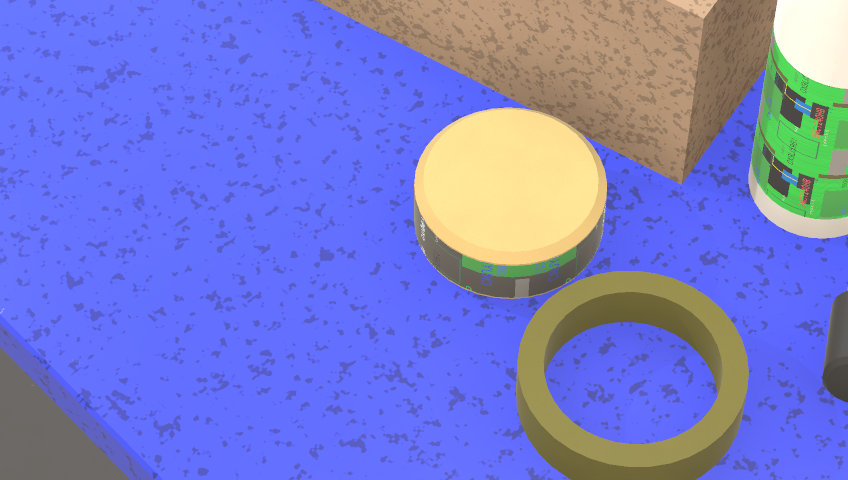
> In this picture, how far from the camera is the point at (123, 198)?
About 129 centimeters.
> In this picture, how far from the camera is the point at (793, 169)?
About 125 centimeters.
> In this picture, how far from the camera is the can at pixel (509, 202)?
About 125 centimeters.
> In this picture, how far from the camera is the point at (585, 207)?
About 125 centimeters.
